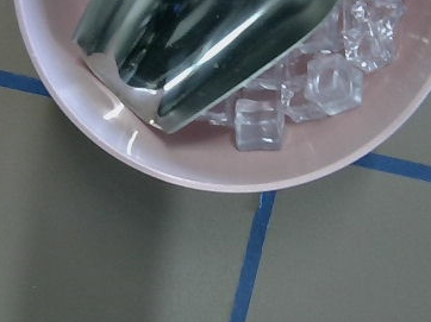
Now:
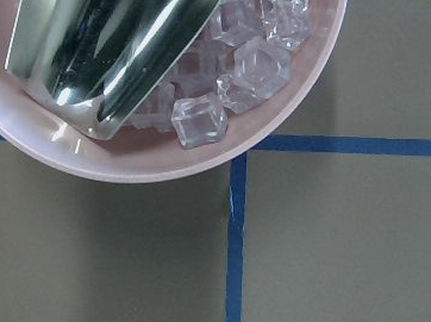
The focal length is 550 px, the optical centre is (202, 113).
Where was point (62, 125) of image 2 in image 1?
[118, 105]
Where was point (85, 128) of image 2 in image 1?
[144, 116]
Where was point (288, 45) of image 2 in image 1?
[363, 65]
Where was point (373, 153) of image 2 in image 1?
[408, 177]
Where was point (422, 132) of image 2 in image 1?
out of view
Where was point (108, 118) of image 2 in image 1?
[170, 109]
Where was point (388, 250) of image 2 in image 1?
[402, 269]
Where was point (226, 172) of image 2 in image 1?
hidden
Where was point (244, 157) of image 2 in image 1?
hidden
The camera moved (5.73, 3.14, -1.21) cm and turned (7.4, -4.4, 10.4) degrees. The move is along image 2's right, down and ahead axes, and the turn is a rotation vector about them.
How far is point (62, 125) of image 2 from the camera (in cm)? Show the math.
In image 1: (118, 105)
Lens distortion: small
Corrected for the turn = (118, 105) rotated by (-7.4, 4.4, -10.4) degrees = (167, 187)
Parallax in x = 167 - 62 = 105 px
Pixels from centre = 167 - 202 = -35 px
Depth = (focal length × move right - pixels from centre × move ahead) / parallax = (550 × 5.73 - (-35) × (-1.21)) / 105 = (3151.5 - 42.35) / 105 = 3109.15 / 105 = 29.6 cm
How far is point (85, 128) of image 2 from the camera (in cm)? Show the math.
In image 1: (144, 116)
Lens distortion: small
Corrected for the turn = (144, 116) rotated by (-7.4, 4.4, -10.4) degrees = (194, 194)
Parallax in x = 194 - 85 = 109 px
Pixels from centre = 194 - 202 = -8 px
Depth = (focal length × move right - pixels from centre × move ahead) / parallax = (550 × 5.73 - (-8) × (-1.21)) / 109 = (3151.5 - 9.68) / 109 = 3141.82 / 109 = 28.8 cm
